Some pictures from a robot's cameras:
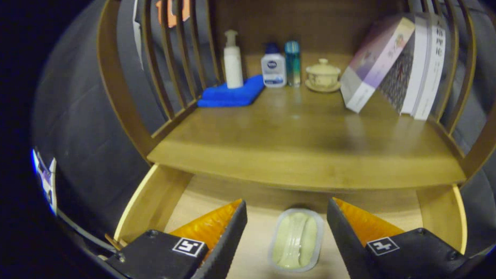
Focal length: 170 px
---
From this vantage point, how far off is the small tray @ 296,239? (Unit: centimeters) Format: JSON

{"answer_cm": 19.5}

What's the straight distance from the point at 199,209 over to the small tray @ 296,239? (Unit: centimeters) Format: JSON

{"answer_cm": 18.9}

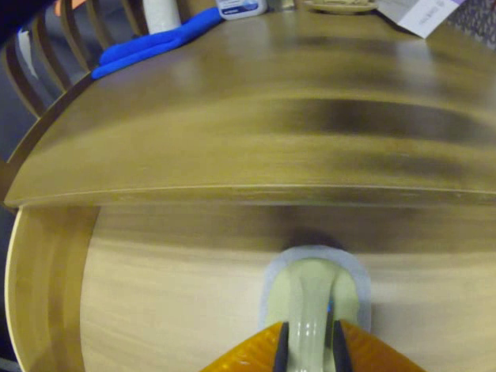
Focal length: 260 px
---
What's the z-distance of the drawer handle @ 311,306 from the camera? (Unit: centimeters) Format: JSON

{"answer_cm": 11.8}

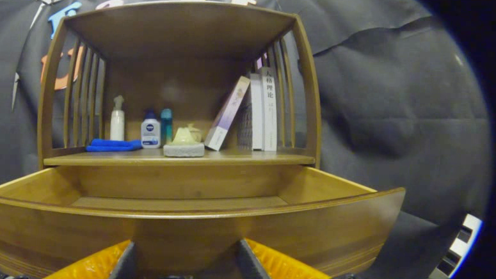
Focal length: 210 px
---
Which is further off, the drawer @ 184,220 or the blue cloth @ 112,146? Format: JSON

{"answer": "blue cloth"}

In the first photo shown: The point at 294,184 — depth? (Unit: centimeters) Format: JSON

{"answer_cm": 18.1}

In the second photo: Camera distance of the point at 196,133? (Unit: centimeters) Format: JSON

{"answer_cm": 11.2}

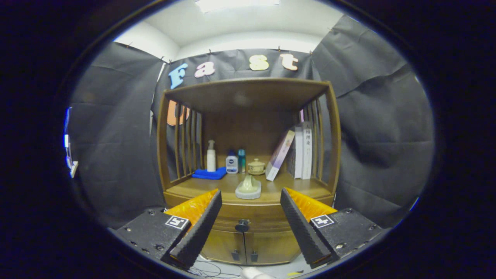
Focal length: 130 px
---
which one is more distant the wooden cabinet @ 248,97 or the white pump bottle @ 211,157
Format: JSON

{"answer": "white pump bottle"}

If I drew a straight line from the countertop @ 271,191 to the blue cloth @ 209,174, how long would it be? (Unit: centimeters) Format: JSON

{"answer_cm": 28.9}

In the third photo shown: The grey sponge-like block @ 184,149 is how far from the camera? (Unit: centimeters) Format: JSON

{"answer_cm": 33.9}

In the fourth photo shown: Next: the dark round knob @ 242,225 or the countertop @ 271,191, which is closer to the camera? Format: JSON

{"answer": "dark round knob"}

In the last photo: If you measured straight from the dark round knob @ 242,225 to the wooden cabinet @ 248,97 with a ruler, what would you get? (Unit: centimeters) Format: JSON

{"answer_cm": 48.6}

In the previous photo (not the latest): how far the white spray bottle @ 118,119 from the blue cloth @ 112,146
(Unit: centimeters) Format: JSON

{"answer_cm": 13.9}

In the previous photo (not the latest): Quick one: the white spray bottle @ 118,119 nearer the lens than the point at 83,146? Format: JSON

{"answer": false}

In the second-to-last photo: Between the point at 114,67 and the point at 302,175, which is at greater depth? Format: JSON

{"answer": "point at 114,67"}

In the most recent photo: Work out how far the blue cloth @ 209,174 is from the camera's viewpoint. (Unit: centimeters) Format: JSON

{"answer_cm": 51.3}

